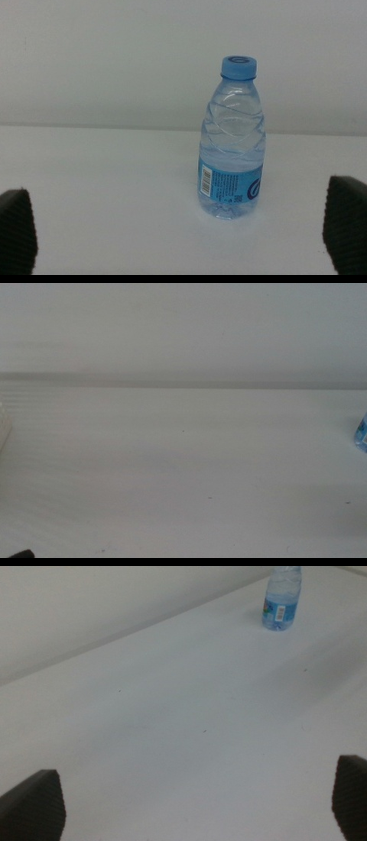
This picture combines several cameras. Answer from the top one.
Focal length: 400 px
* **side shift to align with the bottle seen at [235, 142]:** 6 centimetres to the right.
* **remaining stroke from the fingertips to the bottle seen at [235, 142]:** 24 centimetres.
